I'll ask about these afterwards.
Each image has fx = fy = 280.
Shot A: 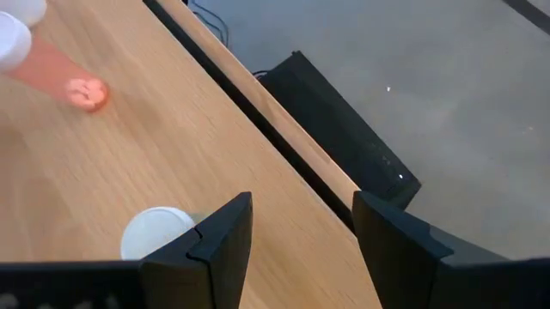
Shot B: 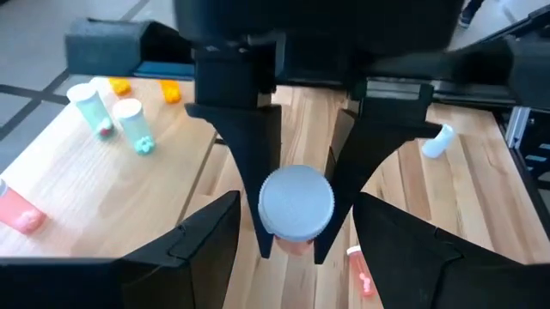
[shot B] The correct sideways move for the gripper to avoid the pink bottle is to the right.
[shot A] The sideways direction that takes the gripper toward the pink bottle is left.
